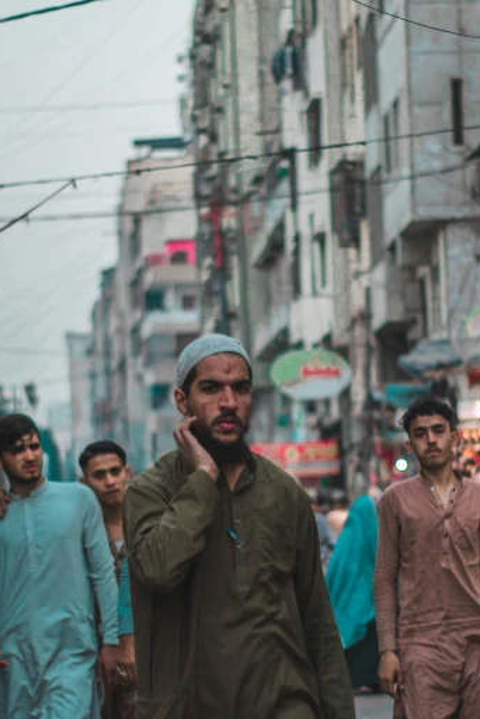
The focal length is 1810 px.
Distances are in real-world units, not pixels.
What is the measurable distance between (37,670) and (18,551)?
0.49m

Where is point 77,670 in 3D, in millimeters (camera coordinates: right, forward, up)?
(-654, 7290, -1254)

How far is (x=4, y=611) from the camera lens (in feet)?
24.1

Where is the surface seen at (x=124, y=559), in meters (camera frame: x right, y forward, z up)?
(-0.50, 7.80, -0.86)

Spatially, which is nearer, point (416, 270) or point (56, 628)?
point (56, 628)

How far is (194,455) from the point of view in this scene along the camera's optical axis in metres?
4.40

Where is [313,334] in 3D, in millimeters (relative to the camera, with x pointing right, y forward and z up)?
(1909, 46948, 636)

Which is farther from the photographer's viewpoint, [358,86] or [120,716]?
[358,86]

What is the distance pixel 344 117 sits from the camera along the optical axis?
4036cm

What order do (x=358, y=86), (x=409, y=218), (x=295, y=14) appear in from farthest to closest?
1. (x=295, y=14)
2. (x=358, y=86)
3. (x=409, y=218)

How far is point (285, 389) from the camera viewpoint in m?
34.9

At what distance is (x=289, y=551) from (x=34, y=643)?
2.99 meters

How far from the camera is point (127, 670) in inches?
296

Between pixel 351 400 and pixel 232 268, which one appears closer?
pixel 351 400

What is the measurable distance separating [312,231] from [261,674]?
4325 centimetres

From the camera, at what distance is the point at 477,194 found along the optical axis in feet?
99.7

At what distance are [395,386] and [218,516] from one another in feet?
82.9

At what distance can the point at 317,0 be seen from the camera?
42.8 meters

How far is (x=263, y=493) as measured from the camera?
4.51 m

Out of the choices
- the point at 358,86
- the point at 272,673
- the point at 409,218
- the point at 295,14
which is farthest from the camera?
the point at 295,14

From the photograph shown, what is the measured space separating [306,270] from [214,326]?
27.8m

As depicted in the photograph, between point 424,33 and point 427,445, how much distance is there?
24.5 metres

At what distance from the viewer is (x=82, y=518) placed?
24.5 ft
